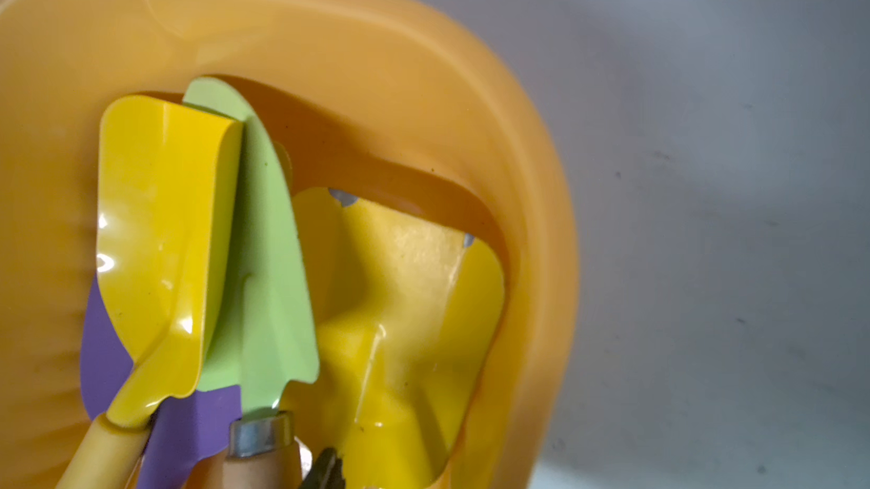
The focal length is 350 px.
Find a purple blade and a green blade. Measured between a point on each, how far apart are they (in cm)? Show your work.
Purple blade: pixel (181, 437), depth ≈ 11.9 cm
Green blade: pixel (269, 279), depth ≈ 10.4 cm
Difference in the image plane ≈ 6.1 cm
Depth difference = 11.9 − 10.4 = 1.5 cm
Total distance = √(difference in the image plane² + depth difference²) = √(6.1² + 1.5²) = 6.3 cm
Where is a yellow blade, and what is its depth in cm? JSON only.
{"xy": [160, 224], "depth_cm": 10.9}
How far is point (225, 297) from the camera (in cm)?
11.0
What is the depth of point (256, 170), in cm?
10.0
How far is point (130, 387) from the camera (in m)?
0.115
